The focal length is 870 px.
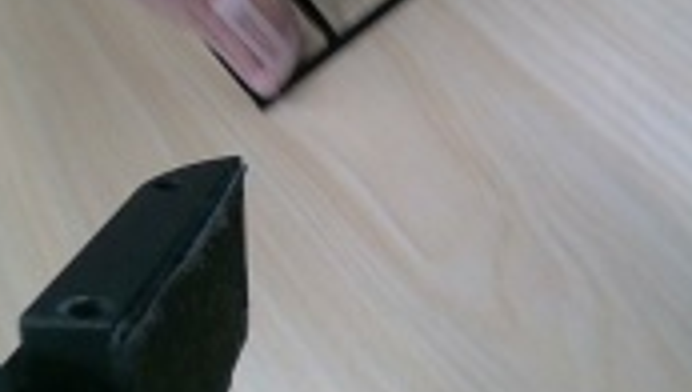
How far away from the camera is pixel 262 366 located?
0.26 metres

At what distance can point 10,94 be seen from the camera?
0.36 metres

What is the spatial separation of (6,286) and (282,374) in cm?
11.8

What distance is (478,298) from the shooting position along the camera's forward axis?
0.23 meters

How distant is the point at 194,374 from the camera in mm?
84

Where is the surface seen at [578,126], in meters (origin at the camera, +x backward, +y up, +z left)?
(-0.245, 0.020, -0.067)

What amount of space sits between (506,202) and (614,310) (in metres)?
0.04

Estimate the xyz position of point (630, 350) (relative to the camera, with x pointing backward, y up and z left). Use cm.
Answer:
(-21.2, -3.8, -7.0)

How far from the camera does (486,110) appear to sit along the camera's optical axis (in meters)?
0.26

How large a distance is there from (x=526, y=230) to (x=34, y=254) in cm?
17.6

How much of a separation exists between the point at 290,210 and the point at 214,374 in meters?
0.18

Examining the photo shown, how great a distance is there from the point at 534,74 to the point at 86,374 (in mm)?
211

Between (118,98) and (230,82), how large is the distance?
49 mm

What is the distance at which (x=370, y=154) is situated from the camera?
0.27 metres

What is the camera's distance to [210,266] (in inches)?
3.47

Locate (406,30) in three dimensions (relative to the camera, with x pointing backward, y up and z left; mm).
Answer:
(-288, 56, -20)

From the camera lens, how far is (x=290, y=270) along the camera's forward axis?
26.6 centimetres

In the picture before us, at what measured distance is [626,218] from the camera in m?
0.23
